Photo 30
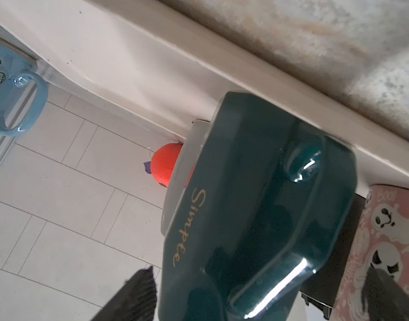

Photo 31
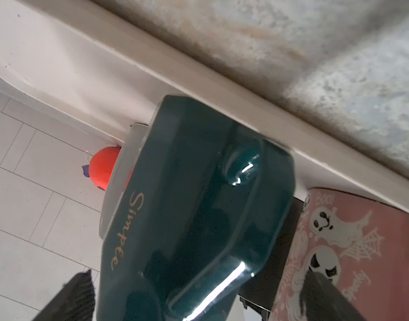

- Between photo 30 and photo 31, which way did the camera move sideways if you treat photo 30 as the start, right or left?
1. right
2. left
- 1
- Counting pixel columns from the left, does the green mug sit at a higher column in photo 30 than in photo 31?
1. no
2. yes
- 2
